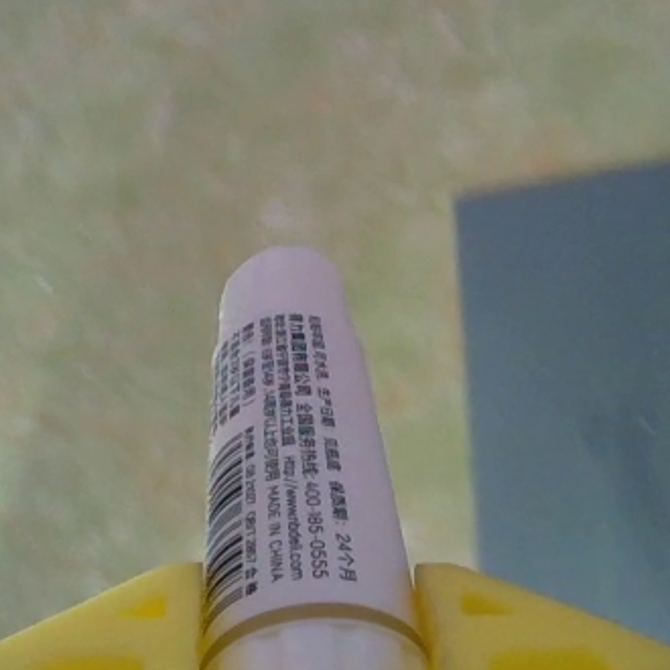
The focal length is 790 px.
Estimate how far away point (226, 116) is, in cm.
41.2
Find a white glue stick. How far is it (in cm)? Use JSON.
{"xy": [311, 648], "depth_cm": 7.1}
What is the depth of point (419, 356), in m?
0.34
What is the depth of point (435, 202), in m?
0.34
